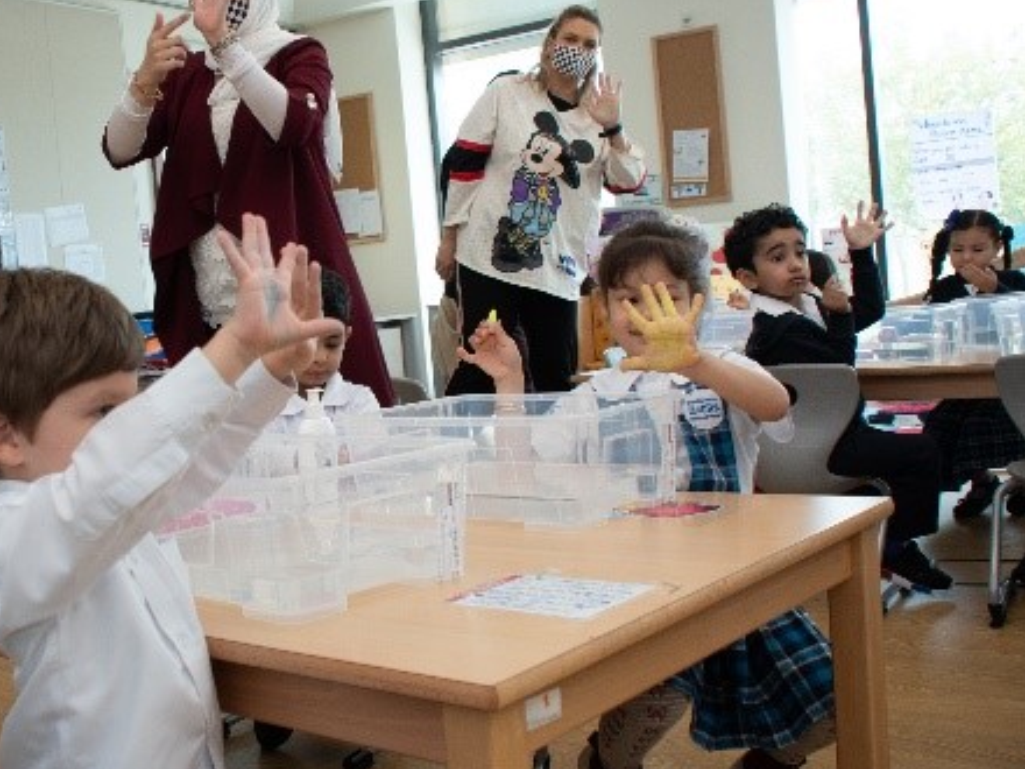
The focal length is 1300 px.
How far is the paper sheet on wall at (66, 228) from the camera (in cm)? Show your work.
Opposite edges: (45, 229), (87, 221)
Actual span across the view: about 24.0 cm
Span in pixels = sqrt((87 - 45)^2 + (229 - 221)^2) = 43 px
Depth = focal length * actual span / span in pixels = 1300 * 24.0 / 43 = 725.6 cm
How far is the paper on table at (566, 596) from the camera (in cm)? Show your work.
Opposite edges: (454, 602), (653, 586)
Actual span across the view: about 19.8 cm
Span in pixels = sqrt((653 - 454)^2 + (602 - 586)^2) = 200 px
Depth = focal length * actual span / span in pixels = 1300 * 19.8 / 200 = 128.7 cm
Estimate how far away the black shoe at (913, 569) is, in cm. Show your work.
Opposite edges: (888, 545), (935, 592)
Actual span across the view: about 17.9 cm
Span in pixels = sqrt((935 - 888)^2 + (592 - 545)^2) = 66 px
Depth = focal length * actual span / span in pixels = 1300 * 17.9 / 66 = 352.6 cm
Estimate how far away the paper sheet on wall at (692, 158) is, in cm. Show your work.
Opposite edges: (690, 129), (690, 183)
Actual span across the view: about 30.1 cm
Span in pixels = 183 - 129 = 54 px
Depth = focal length * actual span / span in pixels = 1300 * 30.1 / 54 = 724.6 cm
